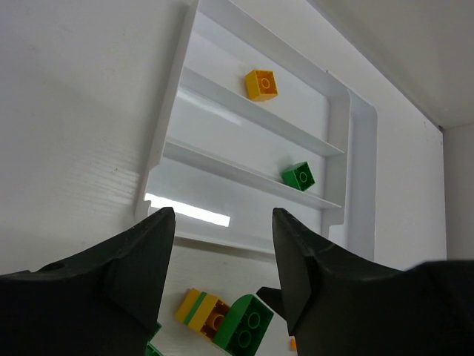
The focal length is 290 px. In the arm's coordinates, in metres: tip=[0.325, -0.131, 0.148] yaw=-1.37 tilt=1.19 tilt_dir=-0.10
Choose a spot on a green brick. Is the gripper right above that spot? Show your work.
Green brick: pixel (244, 326)
Where the gripper would land: (139, 226)
Gap right in the picture ≈ 0.071 m
Gap up in the picture ≈ -0.084 m
Picture right, in the arm's axes = (cos(yaw), sin(yaw)) = (cos(-1.37), sin(-1.37)) = (0.199, -0.980)
Picture up, in the arm's axes = (-sin(yaw), cos(yaw)) = (0.980, 0.199)
Move = gap right × picture right + gap up × picture up = 0.071 × (0.199, -0.980) + (-0.084) × (0.980, 0.199) = (-0.068, -0.086) m
Goal = tip + move = (0.325, -0.131) + (-0.068, -0.086) = (0.257, -0.217) m
Length of the move = √((-0.068)² + (-0.086)²) = 0.110 m
Lined up (within 0.02 m)? 0.110 ≥ 0.02, so no
